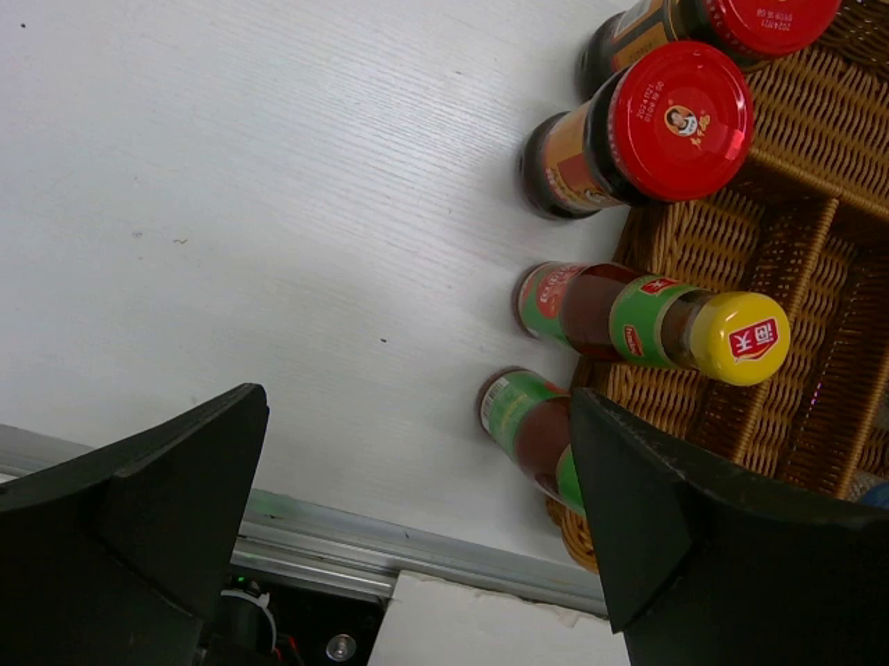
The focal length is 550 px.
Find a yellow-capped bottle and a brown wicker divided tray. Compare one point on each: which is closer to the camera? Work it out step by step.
Yellow-capped bottle: at (609, 311), depth ≈ 24.7 cm
Brown wicker divided tray: at (795, 232), depth ≈ 35.6 cm
Comparison: 24.7 < 35.6
Closer to the camera: yellow-capped bottle
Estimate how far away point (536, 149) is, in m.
0.32
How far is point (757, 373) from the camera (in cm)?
18.9
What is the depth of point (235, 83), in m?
0.32
